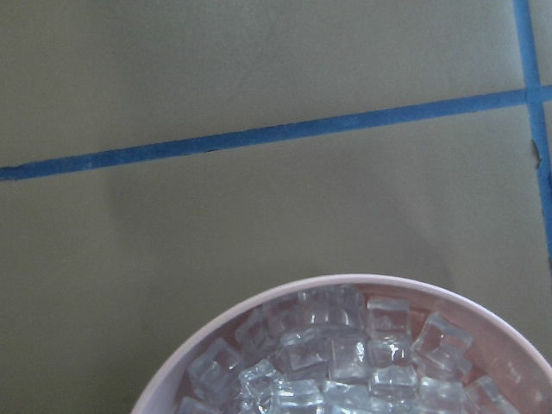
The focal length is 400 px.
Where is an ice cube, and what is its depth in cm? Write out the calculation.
Location: (213, 373)
Opposite edges: (196, 394), (239, 353)
Size in pixels = √((239 - 196)² + (394 - 353)²) = 59 px
Actual size ≈ 3.1 cm
Depth = focal length × actual size / size in pixels = 400 × 3.1 / 59 = 21.0 cm
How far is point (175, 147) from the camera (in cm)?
25.6
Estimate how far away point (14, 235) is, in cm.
25.4
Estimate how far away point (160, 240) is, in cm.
25.6
